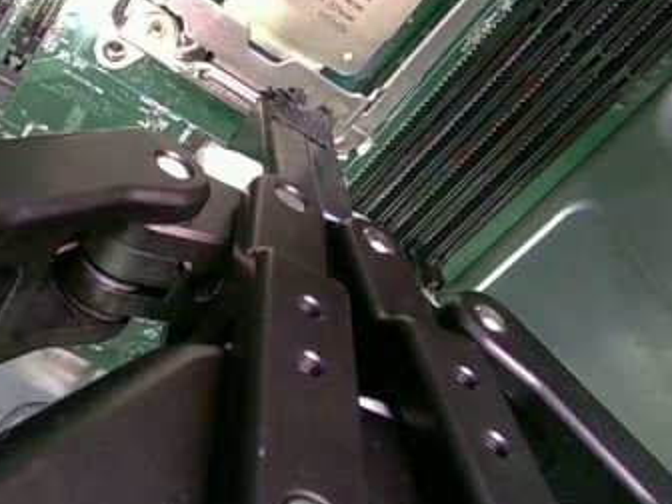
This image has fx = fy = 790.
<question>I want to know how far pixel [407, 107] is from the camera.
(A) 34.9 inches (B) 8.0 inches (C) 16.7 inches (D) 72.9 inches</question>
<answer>(B)</answer>
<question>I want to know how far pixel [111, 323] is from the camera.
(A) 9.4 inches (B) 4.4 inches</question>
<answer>(B)</answer>
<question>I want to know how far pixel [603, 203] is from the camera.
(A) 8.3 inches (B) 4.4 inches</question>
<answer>(A)</answer>
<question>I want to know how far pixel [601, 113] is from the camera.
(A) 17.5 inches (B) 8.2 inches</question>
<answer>(B)</answer>
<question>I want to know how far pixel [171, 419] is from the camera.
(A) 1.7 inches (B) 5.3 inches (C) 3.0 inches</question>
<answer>(C)</answer>
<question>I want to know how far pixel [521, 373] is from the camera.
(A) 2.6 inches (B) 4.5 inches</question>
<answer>(B)</answer>
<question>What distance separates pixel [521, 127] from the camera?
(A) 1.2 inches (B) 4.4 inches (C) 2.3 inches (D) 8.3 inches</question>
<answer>(D)</answer>
